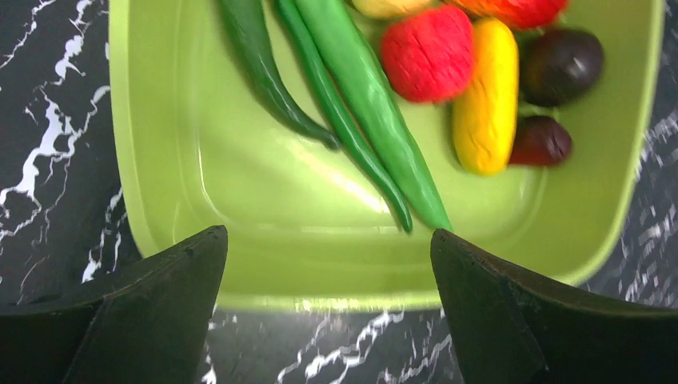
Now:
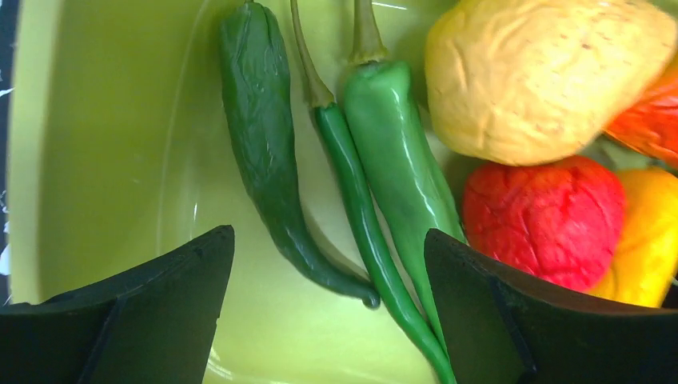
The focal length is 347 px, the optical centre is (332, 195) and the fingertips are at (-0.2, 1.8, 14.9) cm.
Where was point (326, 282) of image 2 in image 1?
[305, 127]
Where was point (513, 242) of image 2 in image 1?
[414, 55]
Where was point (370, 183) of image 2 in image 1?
[318, 46]
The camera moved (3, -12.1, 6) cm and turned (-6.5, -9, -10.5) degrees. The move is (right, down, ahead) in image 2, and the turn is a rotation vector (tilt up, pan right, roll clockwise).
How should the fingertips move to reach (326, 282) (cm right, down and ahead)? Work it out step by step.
Match in image 1: (305, 127)
Lens distortion: small
Without the rotation = (305, 127) rotated by (6.5, 9, 10.5) degrees = (376, 86)
Shift in y = 86 − 282 = -196 px
Pixels from centre = 86 − 195 = -109 px
Depth = (focal length × move down − pixels from centre × move ahead) ÷ shift = (347 × (-12.1) − (-109) × 6) ÷ (-196) = (-4198.7 − (-654)) ÷ (-196) = -3544.7 ÷ (-196) = 18.1 cm
Right of the camera = (x − centre x) × depth ÷ focal length = (326 − 332) × 18.1 ÷ 347 = -0.3 cm
Down from the camera = (y − centre y) × depth ÷ focal length = (282 − 195) × 18.1 ÷ 347 = 4.5 cm
Offset = (right, down, depth) − fingertips = (-0.3, 4.5, 18.1) − (-0.2, 1.8, 14.9) = (-0.1, 2.7, 3.2) cm
Between the fingers? no
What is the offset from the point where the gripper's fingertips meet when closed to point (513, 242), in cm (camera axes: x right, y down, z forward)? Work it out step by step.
Match in image 1: (414, 55)
Lens distortion: small
Without the rotation = (414, 55) rotated by (6.5, 9, 10.5) degrees = (512, 22)
Shift in y = 22 − 242 = -220 px
Pixels from centre = 22 − 195 = -173 px
Depth = (focal length × move down − pixels from centre × move ahead) ÷ shift = (347 × (-12.1) − (-173) × 6) ÷ (-220) = (-4198.7 − (-1038)) ÷ (-220) = -3160.7 ÷ (-220) = 14.4 cm
Right of the camera = (x − centre x) × depth ÷ focal length = (513 − 332) × 14.4 ÷ 347 = 7.5 cm
Down from the camera = (y − centre y) × depth ÷ focal length = (242 − 195) × 14.4 ÷ 347 = 2.0 cm
Offset = (right, down, depth) − fingertips = (7.5, 2.0, 14.4) − (-0.2, 1.8, 14.9) = (7.7, 0.2, -0.5) cm
Between the fingers? no
